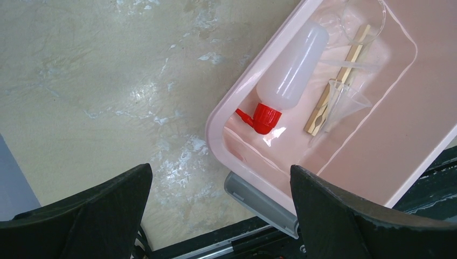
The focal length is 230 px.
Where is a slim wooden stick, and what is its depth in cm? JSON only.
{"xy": [319, 114], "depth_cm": 35.7}
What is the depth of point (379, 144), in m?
0.294
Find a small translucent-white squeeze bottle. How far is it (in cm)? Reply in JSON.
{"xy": [281, 84], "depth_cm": 28.8}
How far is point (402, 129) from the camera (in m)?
0.280
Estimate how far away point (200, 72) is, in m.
0.316
